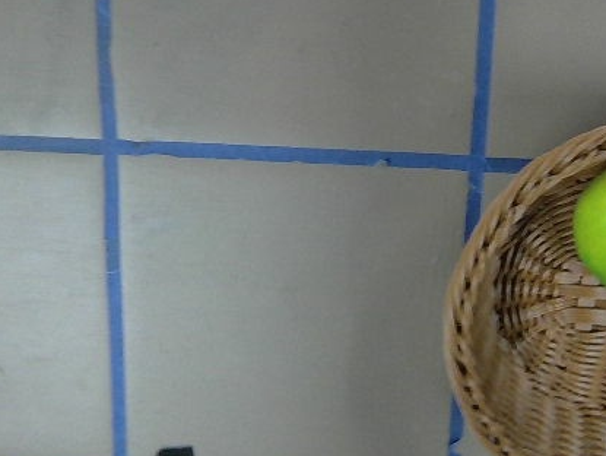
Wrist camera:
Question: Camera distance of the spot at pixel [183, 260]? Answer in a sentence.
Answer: The camera is separated from the spot at pixel [183, 260] by 18.3 in.

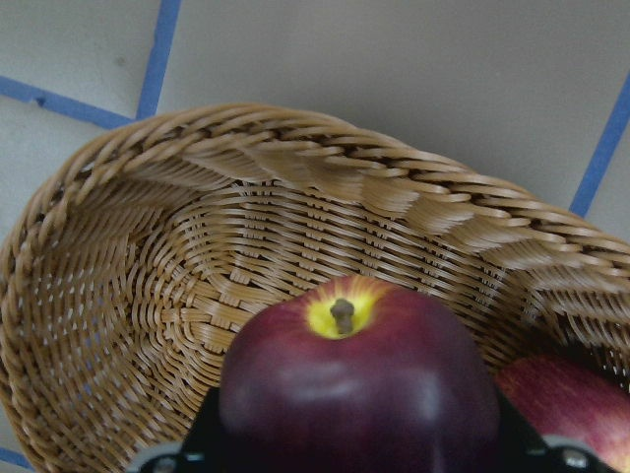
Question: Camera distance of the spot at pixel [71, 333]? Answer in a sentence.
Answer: The camera is separated from the spot at pixel [71, 333] by 9.4 in.

